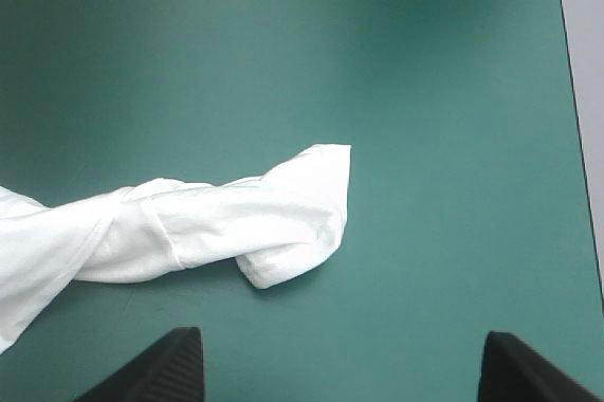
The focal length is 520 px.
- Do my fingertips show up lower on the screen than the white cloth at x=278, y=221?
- Yes.
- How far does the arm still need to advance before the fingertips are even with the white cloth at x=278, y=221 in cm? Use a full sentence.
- In the pointing direction, the distance still to close between the jaws and the white cloth at x=278, y=221 is 25.6 centimeters.
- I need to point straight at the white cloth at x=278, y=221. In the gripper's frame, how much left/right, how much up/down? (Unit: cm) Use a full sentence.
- The in-plane displacement from the gripper axis to the white cloth at x=278, y=221 amounts to 4.5 centimeters left and 5.6 centimeters down.
